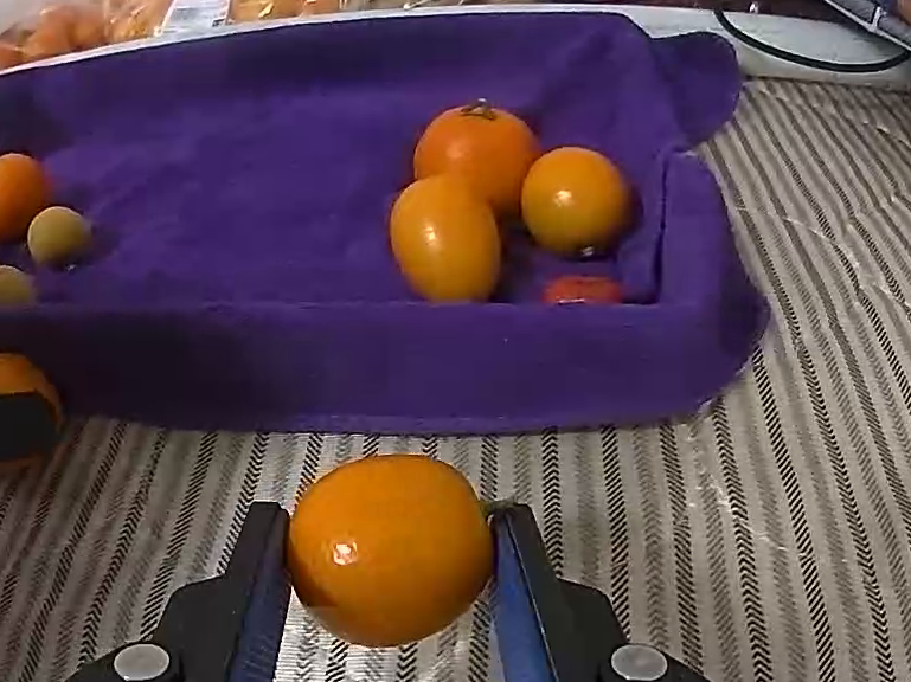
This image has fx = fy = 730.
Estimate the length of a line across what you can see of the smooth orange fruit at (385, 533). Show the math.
True size ≈ 3.1 cm
Edges: (368, 456), (410, 643)
Apparent size = √((410 − 368)² + (643 − 456)²) = 192 px
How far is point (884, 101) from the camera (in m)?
0.299
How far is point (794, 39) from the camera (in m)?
0.299
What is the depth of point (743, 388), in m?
0.189
